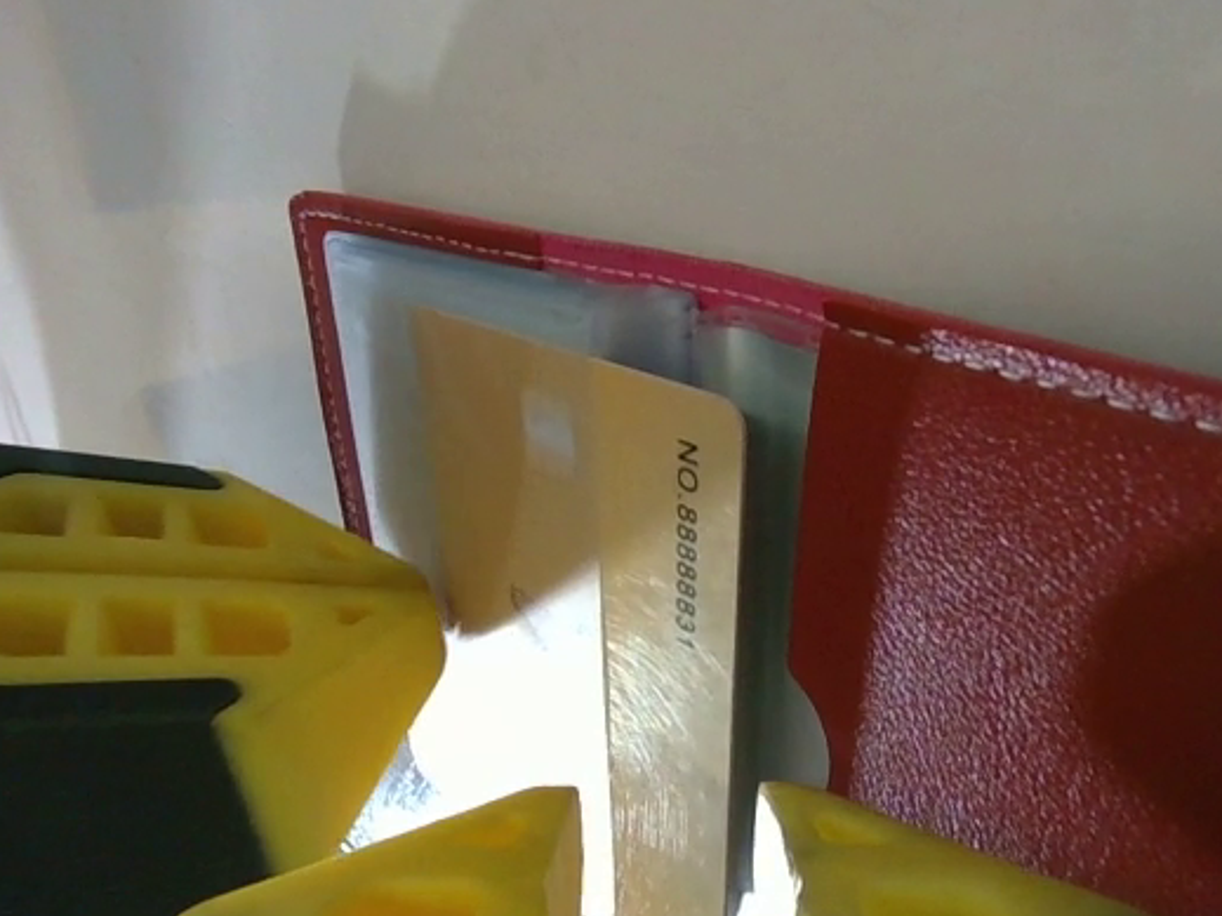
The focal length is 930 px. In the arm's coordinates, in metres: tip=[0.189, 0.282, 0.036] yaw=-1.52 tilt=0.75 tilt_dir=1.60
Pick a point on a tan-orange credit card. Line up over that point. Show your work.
Tan-orange credit card: pixel (575, 462)
Going straight down, the gripper lands at: (778, 742)
Offset right in the picture ≈ -0.029 m
Offset up in the picture ≈ 0.027 m
Picture right, in the arm's axes = (cos(yaw), sin(yaw)) = (cos(-1.52), sin(-1.52)) = (0.051, -0.999)
Picture up, in the arm's axes = (-sin(yaw), cos(yaw)) = (0.999, 0.051)
Move = offset right · picture right + offset up · picture up = -0.029 · (0.051, -0.999) + 0.027 · (0.999, 0.051) = (0.025, 0.030) m
Goal = tip + move = (0.189, 0.282) + (0.025, 0.030) = (0.214, 0.312) m
Length of the move = √(0.025² + 0.030²) = 0.039 m
Already lined up (within 0.02 m)? 0.039 ≥ 0.02, so no
